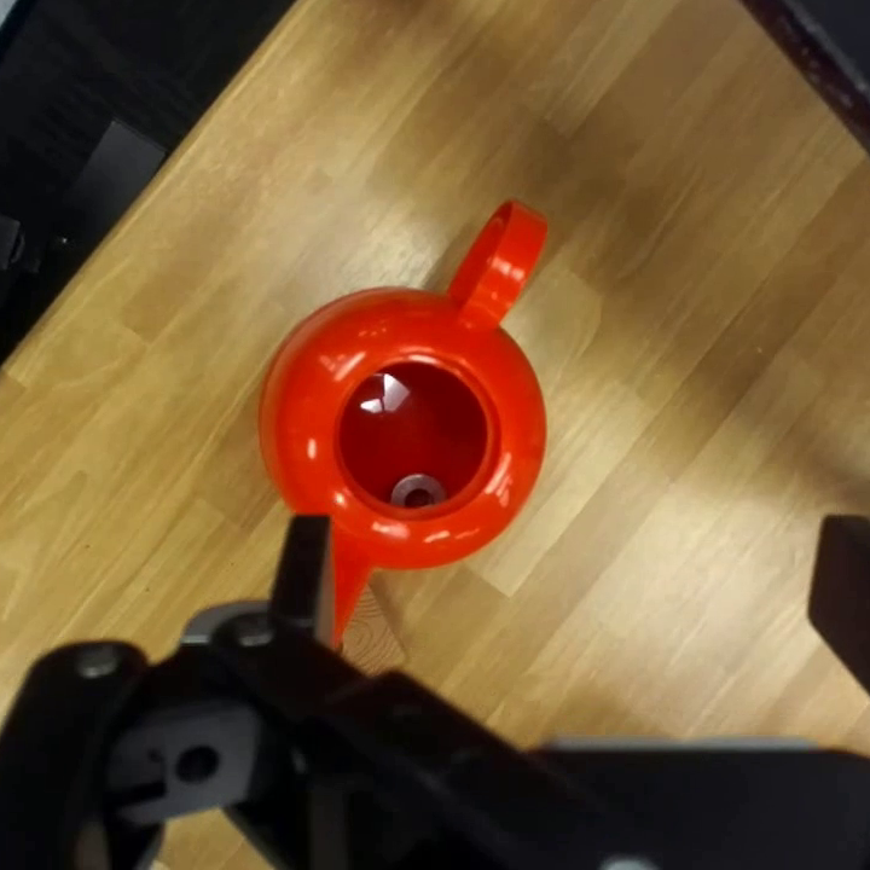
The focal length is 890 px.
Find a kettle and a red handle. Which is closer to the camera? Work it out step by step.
Kettle: pixel (404, 412), depth ~ 36.1 cm
Red handle: pixel (494, 270), depth ~ 28.2 cm
Depths: 28.2 < 36.1
Closer to the camera: red handle
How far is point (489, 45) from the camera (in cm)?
36.4
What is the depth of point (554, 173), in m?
0.372
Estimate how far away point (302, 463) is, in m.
0.295
